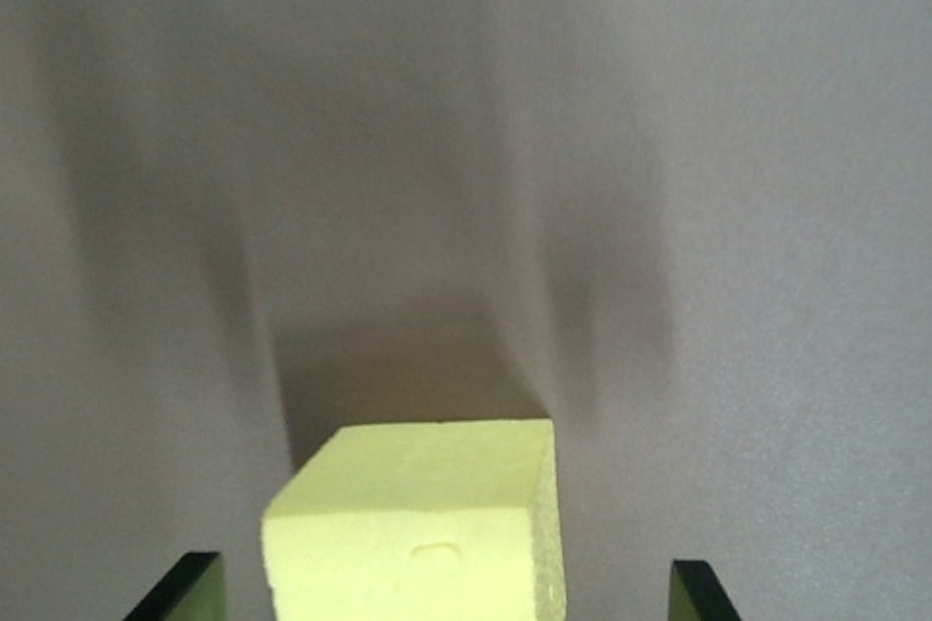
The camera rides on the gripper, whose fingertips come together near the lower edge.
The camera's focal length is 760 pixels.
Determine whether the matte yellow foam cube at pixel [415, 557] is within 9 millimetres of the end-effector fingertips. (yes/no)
no

